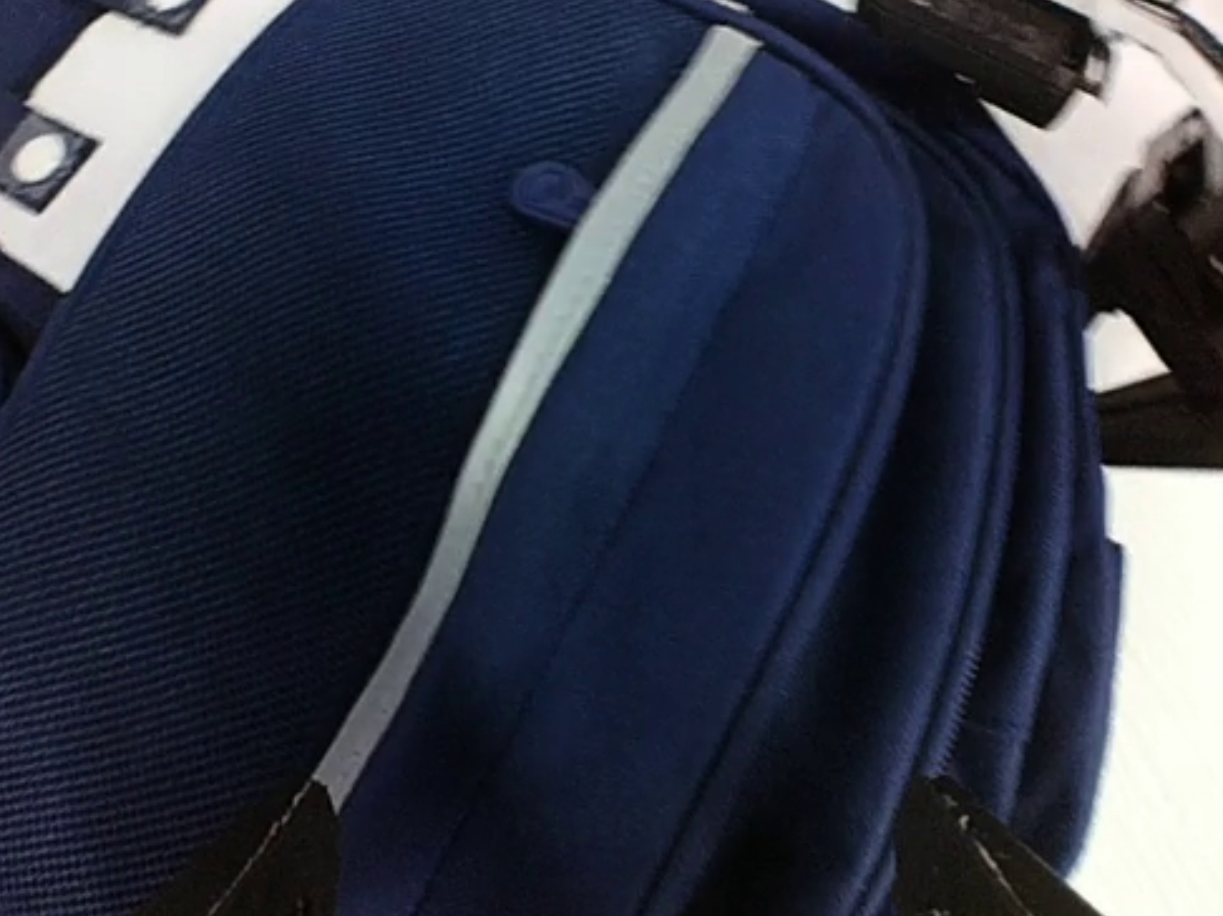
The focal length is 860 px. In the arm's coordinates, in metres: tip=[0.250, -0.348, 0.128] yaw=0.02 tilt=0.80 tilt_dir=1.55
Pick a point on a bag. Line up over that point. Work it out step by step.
Bag: at (456, 363)
Spot straight below the gripper: (624, 795)
Gap right in the picture ≈ -0.028 m
Gap up in the picture ≈ 0.070 m
Picture right, in the arm's axes = (cos(yaw), sin(yaw)) = (cos(0.02), sin(0.02)) = (1.000, 0.020)
Picture up, in the arm's axes = (-sin(yaw), cos(yaw)) = (-0.020, 1.000)
Move = gap right × picture right + gap up × picture up = -0.028 × (1.000, 0.020) + 0.070 × (-0.020, 1.000) = (-0.029, 0.069) m
Goal = tip + move = (0.250, -0.348) + (-0.029, 0.069) = (0.221, -0.279) m
Distance to move = √((-0.029)² + 0.069²) = 0.075 m
Already lined up (within 0.02 m)? 0.075 ≥ 0.02, so no
